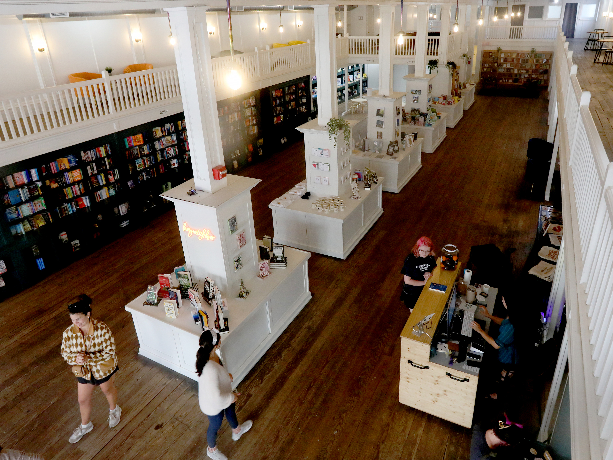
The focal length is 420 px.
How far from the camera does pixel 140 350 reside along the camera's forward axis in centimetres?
569

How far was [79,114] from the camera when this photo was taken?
7.51 metres

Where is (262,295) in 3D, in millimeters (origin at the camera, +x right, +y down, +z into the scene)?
(-591, 865, 5584)

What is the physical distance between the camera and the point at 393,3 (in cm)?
1064

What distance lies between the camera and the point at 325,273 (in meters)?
7.29

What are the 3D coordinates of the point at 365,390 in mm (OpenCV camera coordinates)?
(692, 1890, 5077)

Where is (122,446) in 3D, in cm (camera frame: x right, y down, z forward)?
(-197, 231, 447)

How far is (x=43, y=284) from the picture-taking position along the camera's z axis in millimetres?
7412

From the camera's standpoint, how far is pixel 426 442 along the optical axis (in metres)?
4.50

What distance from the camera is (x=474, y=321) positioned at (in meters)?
4.78

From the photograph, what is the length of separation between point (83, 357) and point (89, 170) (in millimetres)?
5229

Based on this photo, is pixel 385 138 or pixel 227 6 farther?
pixel 385 138

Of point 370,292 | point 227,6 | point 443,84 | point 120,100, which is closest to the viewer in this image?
point 227,6

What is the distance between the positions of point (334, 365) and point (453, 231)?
4191mm

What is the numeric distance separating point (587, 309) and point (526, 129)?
1402 cm

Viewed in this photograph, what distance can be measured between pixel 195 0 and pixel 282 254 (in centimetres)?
347

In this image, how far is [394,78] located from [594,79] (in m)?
10.8

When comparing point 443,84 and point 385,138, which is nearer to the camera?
point 385,138

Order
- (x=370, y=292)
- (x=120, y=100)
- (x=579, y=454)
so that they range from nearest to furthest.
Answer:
(x=579, y=454)
(x=370, y=292)
(x=120, y=100)

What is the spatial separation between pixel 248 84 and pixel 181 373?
8.46 meters

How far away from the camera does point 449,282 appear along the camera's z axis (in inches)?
202

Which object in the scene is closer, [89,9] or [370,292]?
[89,9]

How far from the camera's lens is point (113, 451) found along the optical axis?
4415 millimetres
